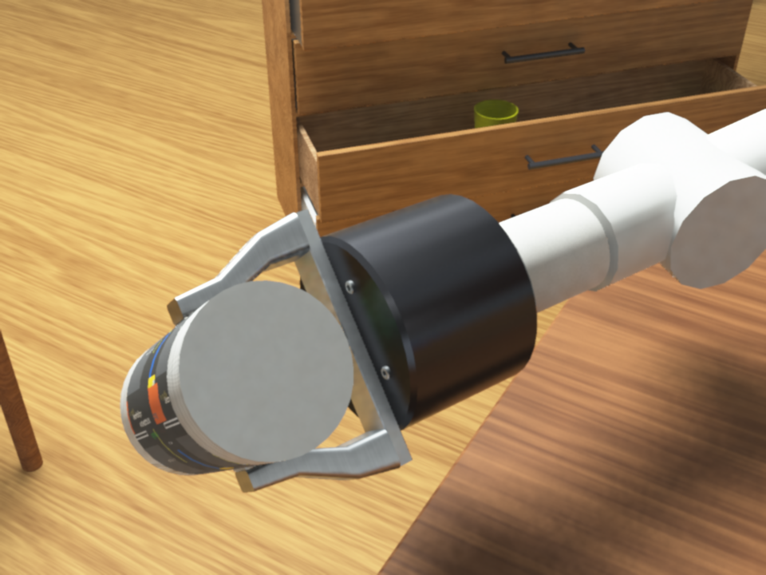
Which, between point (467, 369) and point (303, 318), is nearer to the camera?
point (303, 318)

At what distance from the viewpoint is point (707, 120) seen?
5.265ft

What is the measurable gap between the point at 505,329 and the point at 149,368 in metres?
0.13

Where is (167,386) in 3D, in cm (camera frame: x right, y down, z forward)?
(-6.2, 2.9, 26.8)

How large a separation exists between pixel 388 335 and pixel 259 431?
0.264 feet

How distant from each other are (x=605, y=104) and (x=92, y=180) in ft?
3.37

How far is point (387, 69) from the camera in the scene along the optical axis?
4.908ft

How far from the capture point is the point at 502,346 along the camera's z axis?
34.5 centimetres

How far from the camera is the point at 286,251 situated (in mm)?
340

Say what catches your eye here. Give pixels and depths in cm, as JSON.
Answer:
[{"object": "bottle", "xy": [239, 382], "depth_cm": 26.2}]

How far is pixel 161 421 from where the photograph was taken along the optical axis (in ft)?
0.93

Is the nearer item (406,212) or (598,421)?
(406,212)

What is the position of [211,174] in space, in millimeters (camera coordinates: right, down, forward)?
(-350, -231, 1886)

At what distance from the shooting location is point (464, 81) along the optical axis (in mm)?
1554

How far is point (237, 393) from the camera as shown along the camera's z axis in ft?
0.86

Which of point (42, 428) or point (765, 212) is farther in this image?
point (42, 428)

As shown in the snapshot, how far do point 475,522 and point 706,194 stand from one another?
17.6 cm

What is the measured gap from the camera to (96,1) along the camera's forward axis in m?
2.67
